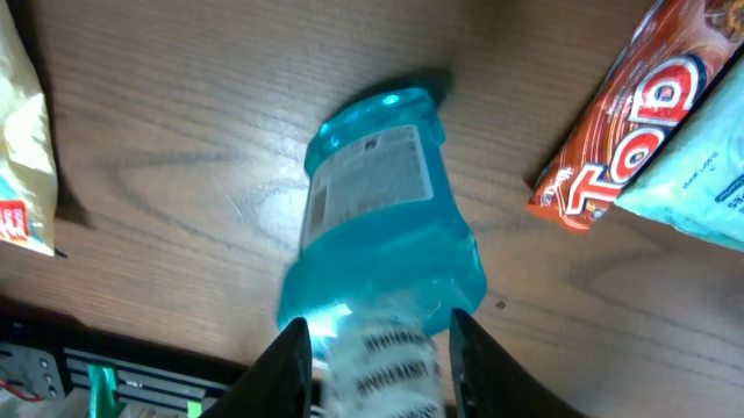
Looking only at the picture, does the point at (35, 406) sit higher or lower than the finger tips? Lower.
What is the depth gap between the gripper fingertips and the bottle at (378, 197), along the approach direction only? Roughly 0.062 metres.
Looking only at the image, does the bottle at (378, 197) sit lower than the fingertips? Nope.
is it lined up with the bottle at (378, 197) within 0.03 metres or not yep
